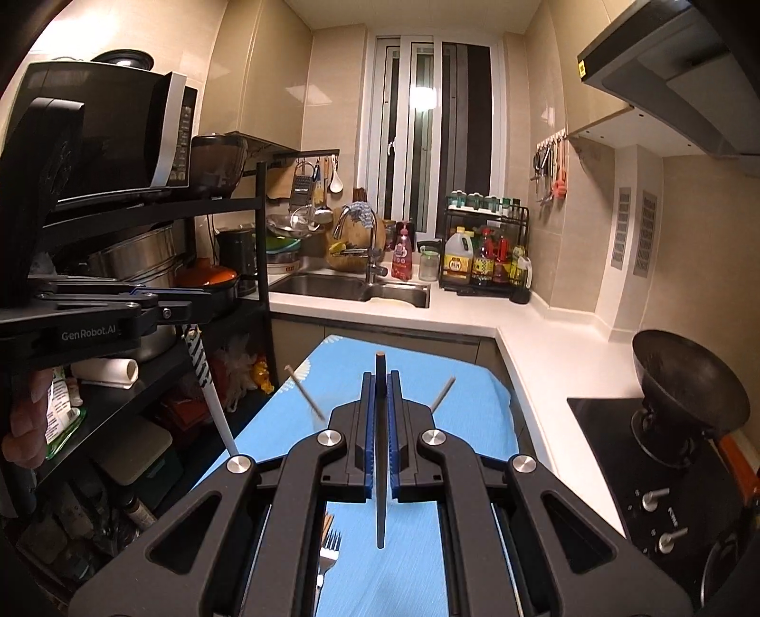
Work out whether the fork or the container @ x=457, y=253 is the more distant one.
The container
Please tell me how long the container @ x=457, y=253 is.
About 26.1 centimetres
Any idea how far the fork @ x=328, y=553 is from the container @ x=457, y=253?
About 118.9 centimetres
